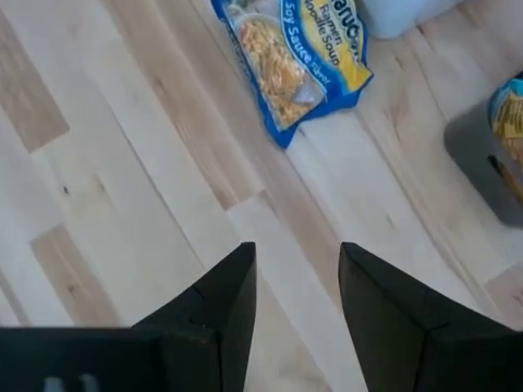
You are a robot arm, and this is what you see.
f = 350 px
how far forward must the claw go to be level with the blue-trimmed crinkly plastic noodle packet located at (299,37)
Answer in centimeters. About 24.6 centimeters along the axis.
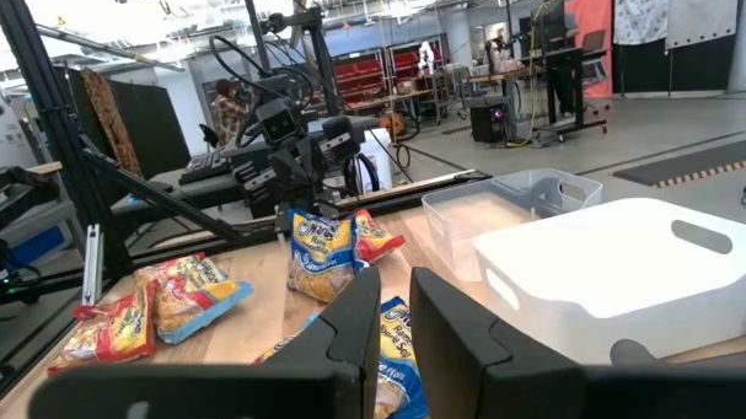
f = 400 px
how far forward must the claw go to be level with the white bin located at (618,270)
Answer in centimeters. About 26.4 centimeters along the axis.
